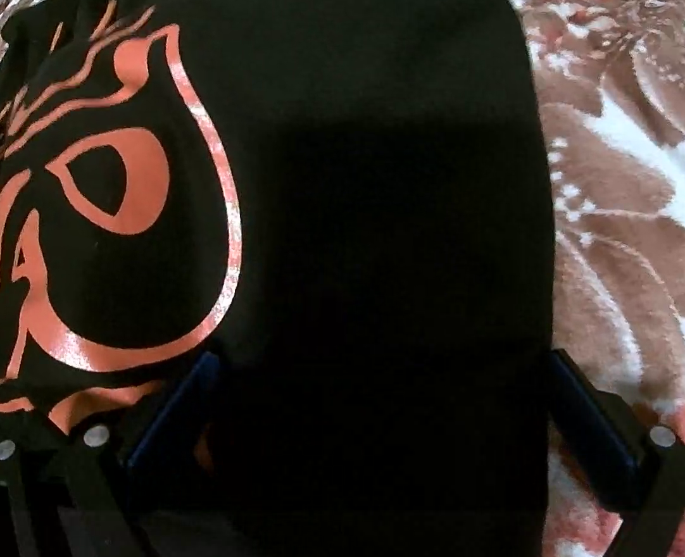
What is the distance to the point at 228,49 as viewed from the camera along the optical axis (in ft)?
0.343

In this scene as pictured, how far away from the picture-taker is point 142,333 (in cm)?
9.3

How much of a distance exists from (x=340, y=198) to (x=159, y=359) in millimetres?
66

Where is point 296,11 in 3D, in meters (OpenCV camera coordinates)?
(-0.018, -0.089, 0.108)

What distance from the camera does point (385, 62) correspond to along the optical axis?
0.107 m

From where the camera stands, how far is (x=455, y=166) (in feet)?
0.354

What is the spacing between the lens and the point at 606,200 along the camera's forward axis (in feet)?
0.410

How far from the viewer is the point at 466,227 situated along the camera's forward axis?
0.346 ft

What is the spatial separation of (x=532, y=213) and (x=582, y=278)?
0.029 meters

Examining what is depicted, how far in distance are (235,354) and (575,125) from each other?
16.6 centimetres

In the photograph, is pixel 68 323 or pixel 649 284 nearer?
pixel 68 323

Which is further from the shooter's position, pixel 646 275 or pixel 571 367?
pixel 646 275

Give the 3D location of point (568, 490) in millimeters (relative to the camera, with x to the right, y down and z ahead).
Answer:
(61, 62, 84)

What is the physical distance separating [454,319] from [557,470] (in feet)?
0.180

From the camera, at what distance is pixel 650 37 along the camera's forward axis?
167 millimetres

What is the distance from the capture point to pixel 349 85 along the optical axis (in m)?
0.106

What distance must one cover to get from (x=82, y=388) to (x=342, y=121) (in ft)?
0.347

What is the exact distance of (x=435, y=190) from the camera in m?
0.107

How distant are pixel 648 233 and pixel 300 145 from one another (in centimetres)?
13.3

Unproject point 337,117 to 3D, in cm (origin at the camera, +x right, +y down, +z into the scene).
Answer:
(-0.2, -4.6, 10.6)
